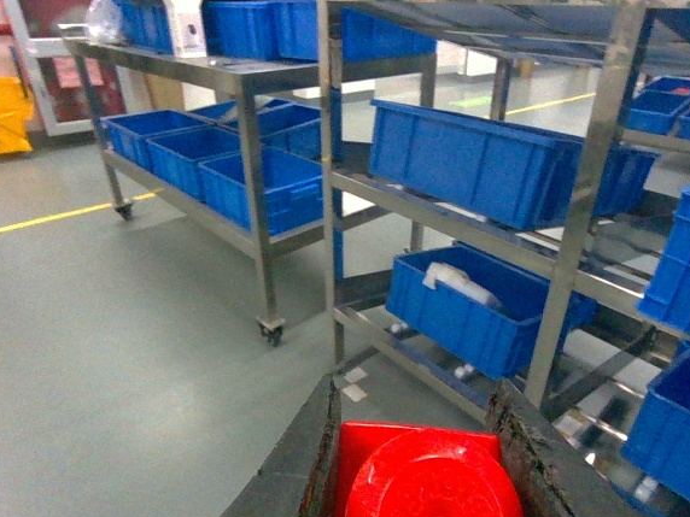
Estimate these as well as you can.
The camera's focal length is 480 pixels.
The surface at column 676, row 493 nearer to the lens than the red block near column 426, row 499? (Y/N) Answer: N
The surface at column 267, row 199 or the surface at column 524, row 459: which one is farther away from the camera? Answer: the surface at column 267, row 199
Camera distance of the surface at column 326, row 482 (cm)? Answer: 7.5 cm
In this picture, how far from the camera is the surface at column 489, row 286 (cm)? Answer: 144.5 cm
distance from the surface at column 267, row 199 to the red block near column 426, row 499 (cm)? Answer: 146.5 cm
